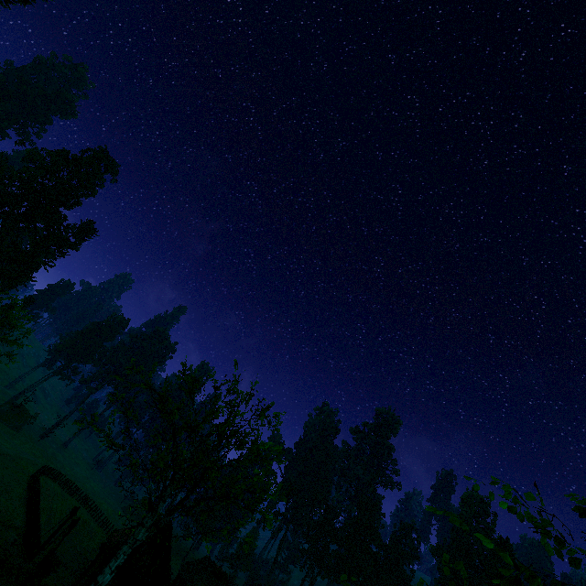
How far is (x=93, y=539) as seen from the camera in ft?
137

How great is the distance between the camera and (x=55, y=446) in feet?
230

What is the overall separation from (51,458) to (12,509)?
41484 mm

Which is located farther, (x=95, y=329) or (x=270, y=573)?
(x=95, y=329)

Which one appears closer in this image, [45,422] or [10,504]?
[10,504]

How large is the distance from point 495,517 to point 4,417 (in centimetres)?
10786

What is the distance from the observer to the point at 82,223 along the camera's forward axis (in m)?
63.6

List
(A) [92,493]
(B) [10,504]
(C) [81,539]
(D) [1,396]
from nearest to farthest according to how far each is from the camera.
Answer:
(B) [10,504], (C) [81,539], (A) [92,493], (D) [1,396]

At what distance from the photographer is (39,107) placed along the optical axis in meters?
79.7

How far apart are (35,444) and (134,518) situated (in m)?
27.9

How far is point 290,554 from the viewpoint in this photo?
78.6 m

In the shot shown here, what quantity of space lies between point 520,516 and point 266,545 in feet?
323

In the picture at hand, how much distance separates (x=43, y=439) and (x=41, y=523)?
44316 mm

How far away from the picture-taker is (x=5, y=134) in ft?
249

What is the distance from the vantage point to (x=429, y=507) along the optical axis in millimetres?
4410

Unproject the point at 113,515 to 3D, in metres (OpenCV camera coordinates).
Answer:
(-36.05, 44.71, 59.00)

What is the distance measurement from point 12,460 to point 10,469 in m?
2.85

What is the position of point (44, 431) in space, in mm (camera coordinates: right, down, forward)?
(-60875, 33969, 71750)

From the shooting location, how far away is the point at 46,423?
78.2 m

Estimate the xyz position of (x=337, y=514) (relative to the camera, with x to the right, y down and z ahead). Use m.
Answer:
(9.99, 49.76, 65.94)

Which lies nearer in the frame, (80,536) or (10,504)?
(10,504)

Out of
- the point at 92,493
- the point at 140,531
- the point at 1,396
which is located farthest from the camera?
the point at 1,396

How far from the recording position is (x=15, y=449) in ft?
138
